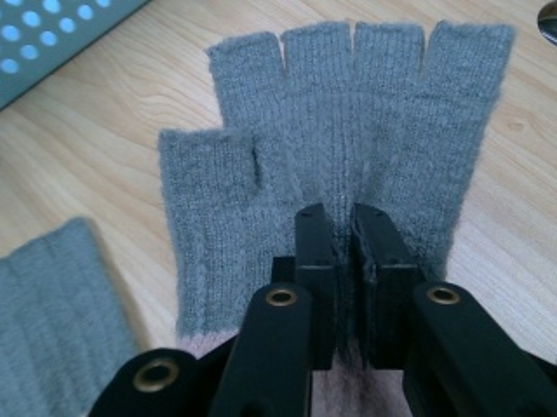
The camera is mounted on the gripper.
> Can you estimate how far pixel column 556, row 242 is from the light blue plastic basket seen at column 16, row 52?
Approximately 34.6 cm.
> what is distance between pixel column 510, row 225 and pixel column 150, row 334
Approximately 20.7 cm.
> Pixel column 70, row 350 closer than pixel column 199, row 49? Write 1 for yes and 0 for no.
1
